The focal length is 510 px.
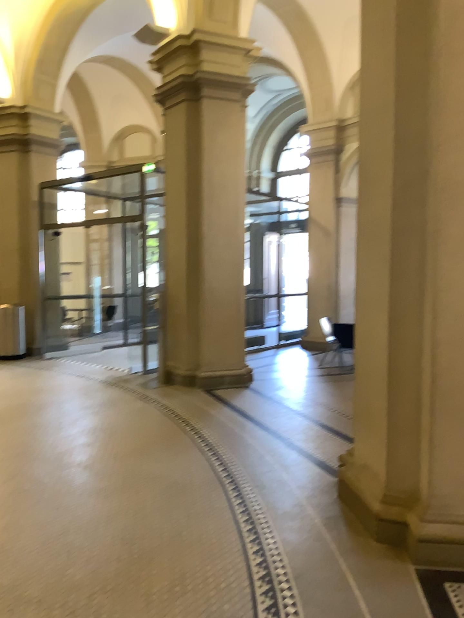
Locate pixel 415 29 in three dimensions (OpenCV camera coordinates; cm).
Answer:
(101, -149, 280)

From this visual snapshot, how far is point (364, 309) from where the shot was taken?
325 cm

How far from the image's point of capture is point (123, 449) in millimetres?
4516

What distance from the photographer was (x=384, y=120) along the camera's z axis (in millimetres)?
2973

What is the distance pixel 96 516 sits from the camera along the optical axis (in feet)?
10.8

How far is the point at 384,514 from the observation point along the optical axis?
2.97 metres

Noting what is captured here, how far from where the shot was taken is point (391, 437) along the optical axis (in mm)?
3012

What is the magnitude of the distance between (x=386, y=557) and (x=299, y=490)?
3.12 feet

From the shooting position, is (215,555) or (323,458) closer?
(215,555)

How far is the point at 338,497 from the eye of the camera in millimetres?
3537

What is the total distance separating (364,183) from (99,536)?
8.72 ft

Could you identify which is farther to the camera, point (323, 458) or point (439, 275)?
point (323, 458)

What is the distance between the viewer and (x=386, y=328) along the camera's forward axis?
119 inches

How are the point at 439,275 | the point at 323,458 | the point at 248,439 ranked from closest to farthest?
the point at 439,275
the point at 323,458
the point at 248,439

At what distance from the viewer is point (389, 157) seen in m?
2.96

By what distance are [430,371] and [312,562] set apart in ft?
3.98

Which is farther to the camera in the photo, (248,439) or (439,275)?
(248,439)

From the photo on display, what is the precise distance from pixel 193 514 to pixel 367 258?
6.46 feet

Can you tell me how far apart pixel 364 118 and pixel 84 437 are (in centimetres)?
365

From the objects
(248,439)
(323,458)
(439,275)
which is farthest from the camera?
(248,439)

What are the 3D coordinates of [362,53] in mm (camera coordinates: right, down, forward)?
(826, -1567, 3230)

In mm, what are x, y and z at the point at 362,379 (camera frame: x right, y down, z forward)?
(836, 488, 3266)

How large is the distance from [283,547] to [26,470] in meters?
2.19
